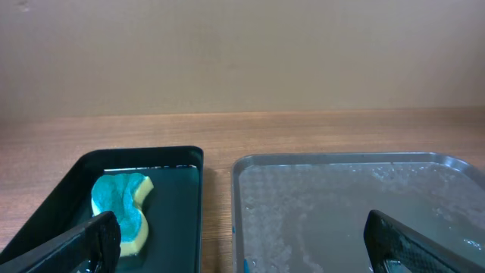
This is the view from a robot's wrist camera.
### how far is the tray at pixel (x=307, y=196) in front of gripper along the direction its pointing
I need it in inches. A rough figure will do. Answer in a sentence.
In the gripper's forward direction, the gap from the tips to the tray at pixel (x=307, y=196) measures 8 inches.

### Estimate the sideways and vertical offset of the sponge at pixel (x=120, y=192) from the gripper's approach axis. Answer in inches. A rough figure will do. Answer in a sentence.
The alignment correction needed for the sponge at pixel (x=120, y=192) in the tool frame is 6 inches left and 5 inches down.

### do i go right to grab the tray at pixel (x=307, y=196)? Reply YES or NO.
YES

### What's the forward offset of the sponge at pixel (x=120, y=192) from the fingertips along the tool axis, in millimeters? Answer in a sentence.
The approach depth from the fingertips to the sponge at pixel (x=120, y=192) is about 180 millimeters.

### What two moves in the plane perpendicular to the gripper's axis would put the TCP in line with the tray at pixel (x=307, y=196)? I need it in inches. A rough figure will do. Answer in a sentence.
Aligning the claw with the tray at pixel (x=307, y=196) in the gripper frame takes 4 inches right and 6 inches down.

